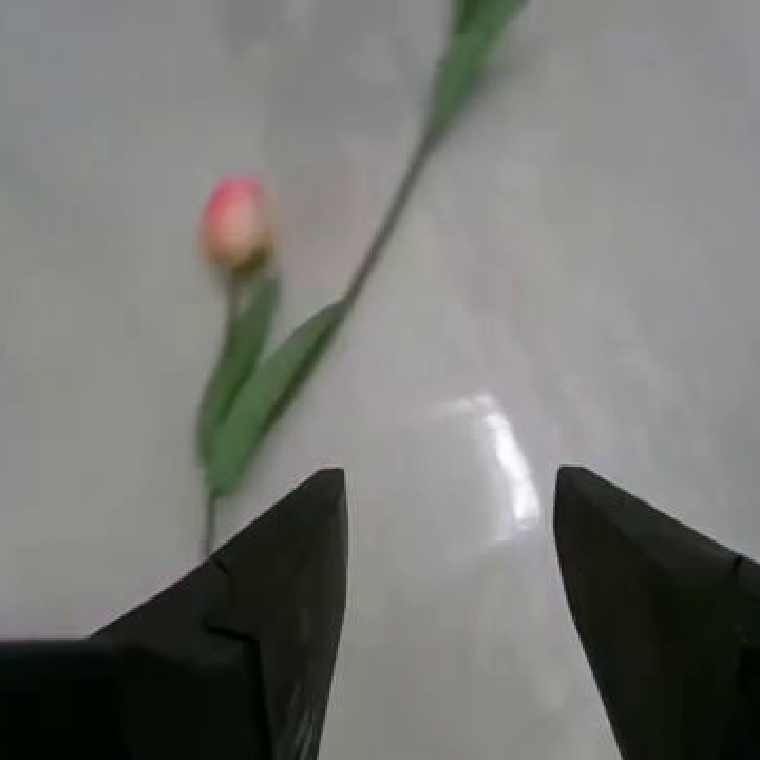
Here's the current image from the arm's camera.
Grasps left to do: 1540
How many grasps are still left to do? There are 1540 grasps left to do.
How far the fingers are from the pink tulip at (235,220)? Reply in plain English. Something like 23.4 cm.
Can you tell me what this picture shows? A tulip with a pink and cream bloom and a long leafy green stem lie on a shiny pale grey surface, with two dark gripper fingers in the foreground.
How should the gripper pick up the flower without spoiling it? Gently by the stem, avoiding the petals.
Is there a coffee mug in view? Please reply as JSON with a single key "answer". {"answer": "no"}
